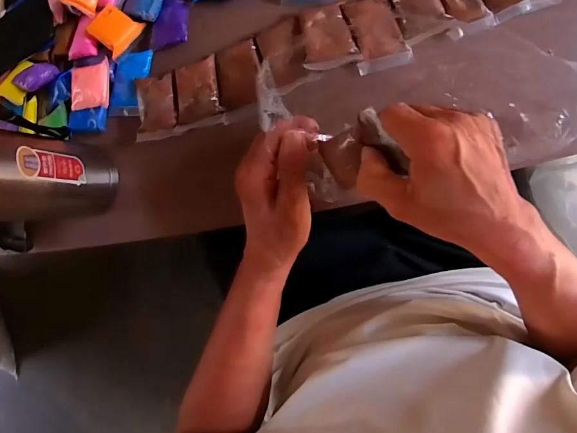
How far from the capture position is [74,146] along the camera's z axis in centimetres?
40.4

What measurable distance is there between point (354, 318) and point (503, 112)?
0.851ft

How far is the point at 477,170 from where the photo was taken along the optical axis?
0.225 metres

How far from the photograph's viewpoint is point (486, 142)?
23.3cm

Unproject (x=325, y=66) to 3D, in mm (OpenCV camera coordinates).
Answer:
(33, -138, 348)

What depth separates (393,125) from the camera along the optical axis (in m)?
0.245

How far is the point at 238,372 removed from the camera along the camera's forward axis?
14.17 inches

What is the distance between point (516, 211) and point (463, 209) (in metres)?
0.042

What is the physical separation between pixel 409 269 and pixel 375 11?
0.280 m

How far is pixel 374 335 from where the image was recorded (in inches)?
14.07

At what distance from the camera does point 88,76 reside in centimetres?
38.2

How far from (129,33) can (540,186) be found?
1.955ft

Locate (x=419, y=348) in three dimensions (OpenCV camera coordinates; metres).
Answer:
(0.111, 0.121, 0.326)

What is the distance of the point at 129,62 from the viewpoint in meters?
0.395

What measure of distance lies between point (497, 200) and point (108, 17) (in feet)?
1.402

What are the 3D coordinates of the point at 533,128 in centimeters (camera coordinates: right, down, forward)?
(23.4, -7.8, 31.9)

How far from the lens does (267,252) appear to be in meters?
0.324

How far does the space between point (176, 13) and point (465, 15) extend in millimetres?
304
